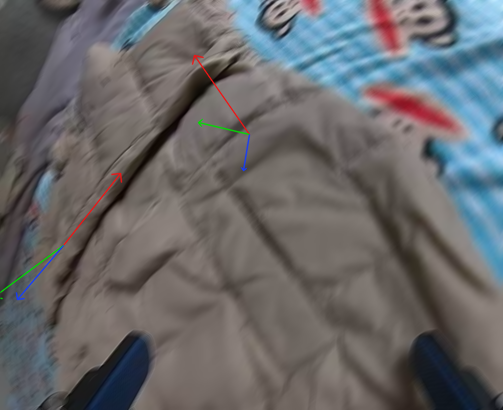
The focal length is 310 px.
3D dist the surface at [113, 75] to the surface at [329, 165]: 32cm
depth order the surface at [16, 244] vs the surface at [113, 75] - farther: the surface at [16, 244]
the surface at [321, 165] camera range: 17cm
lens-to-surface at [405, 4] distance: 18cm
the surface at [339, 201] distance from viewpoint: 16cm
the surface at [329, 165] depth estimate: 17cm
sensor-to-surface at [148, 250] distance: 23cm
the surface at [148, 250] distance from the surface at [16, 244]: 89cm
